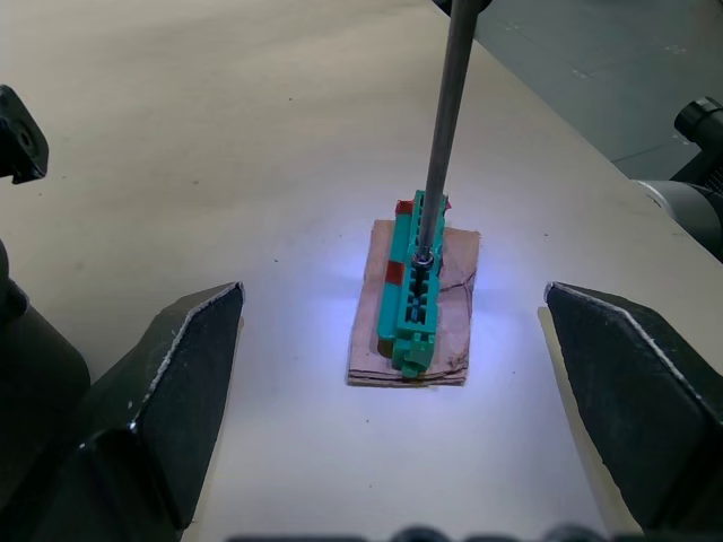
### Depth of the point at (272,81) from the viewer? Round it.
19cm

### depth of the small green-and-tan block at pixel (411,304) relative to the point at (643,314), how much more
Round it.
2cm

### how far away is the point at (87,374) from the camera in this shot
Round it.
10cm

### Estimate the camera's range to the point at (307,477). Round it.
9cm

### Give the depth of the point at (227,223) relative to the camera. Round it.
14cm

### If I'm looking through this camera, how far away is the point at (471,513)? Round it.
8cm

